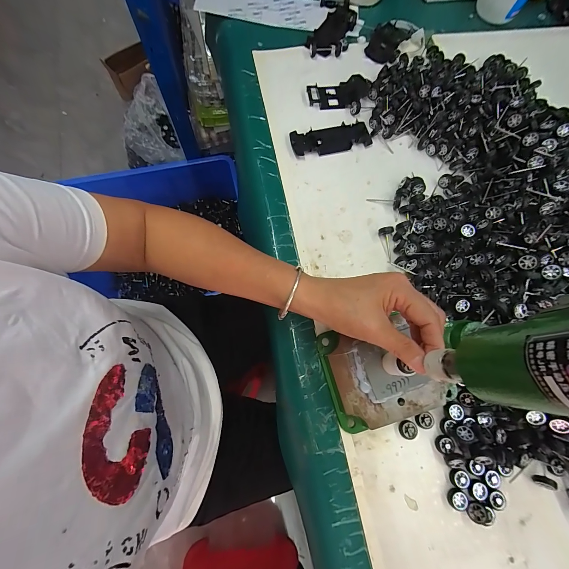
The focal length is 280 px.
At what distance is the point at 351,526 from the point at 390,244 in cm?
34.2

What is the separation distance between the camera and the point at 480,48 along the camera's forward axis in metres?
0.497

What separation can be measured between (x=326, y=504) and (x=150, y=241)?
33.7 centimetres

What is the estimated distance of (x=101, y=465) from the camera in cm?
19.3

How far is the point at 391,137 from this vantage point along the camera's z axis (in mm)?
441

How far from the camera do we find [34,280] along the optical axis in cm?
19.0

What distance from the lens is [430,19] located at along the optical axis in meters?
0.548

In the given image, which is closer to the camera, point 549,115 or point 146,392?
point 146,392

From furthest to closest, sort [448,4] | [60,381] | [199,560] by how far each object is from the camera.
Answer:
1. [199,560]
2. [448,4]
3. [60,381]

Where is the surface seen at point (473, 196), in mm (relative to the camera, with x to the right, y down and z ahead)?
(273, -128, 401)

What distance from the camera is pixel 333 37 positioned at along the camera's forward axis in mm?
492

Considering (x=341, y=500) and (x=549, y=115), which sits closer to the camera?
(x=341, y=500)

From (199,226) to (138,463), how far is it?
219mm

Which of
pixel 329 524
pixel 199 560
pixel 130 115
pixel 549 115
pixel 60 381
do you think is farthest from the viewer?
pixel 130 115

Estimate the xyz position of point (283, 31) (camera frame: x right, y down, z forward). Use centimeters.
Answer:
(-0.2, -44.9, 49.5)

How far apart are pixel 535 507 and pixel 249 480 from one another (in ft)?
1.306

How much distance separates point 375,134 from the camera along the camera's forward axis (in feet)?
1.439

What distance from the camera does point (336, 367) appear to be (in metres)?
0.315

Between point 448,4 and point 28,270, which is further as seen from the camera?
point 448,4

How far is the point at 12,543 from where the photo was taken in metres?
0.139

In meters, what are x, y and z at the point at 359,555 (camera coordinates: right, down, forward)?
(0.078, 0.283, 0.290)

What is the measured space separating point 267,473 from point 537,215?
1.858 feet

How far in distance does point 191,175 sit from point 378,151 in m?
0.714
